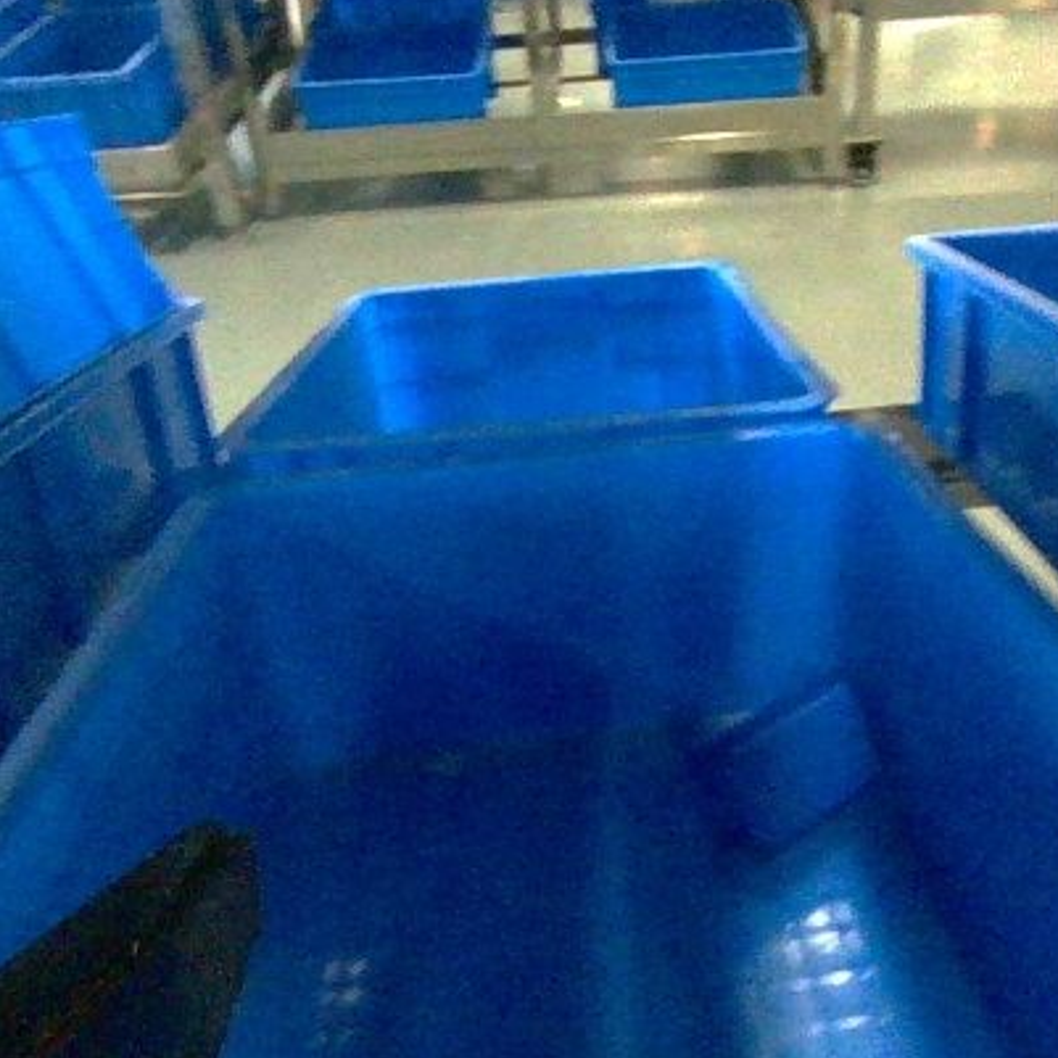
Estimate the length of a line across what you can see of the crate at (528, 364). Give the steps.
Real size ~ 32.2 cm
Edges: (268, 388), (791, 340)
Size in pixels = sqrt((791 - 268)**2 + (388 - 340)**2) = 525 px
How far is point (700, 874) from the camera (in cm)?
46.5
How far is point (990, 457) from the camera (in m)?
0.799
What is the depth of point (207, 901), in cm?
9.0
